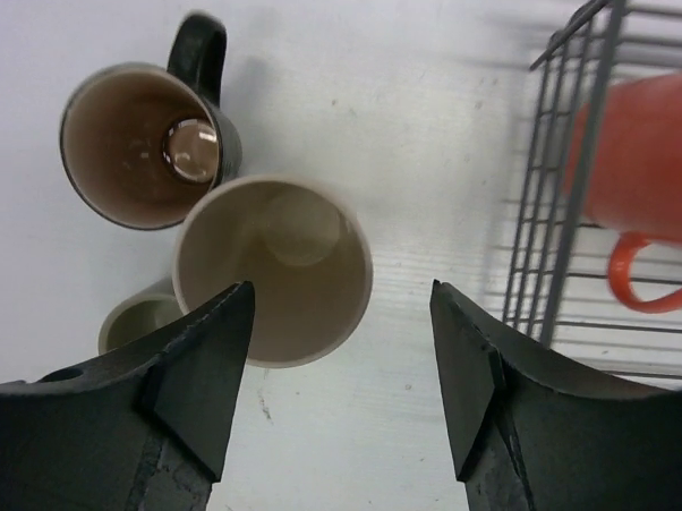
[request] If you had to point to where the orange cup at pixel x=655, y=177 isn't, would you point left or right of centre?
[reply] Left
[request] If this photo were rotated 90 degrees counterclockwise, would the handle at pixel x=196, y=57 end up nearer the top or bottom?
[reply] Bottom
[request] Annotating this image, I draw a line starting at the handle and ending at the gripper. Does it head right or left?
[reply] Right
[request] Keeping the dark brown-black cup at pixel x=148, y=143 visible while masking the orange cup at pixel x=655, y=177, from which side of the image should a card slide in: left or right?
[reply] Right
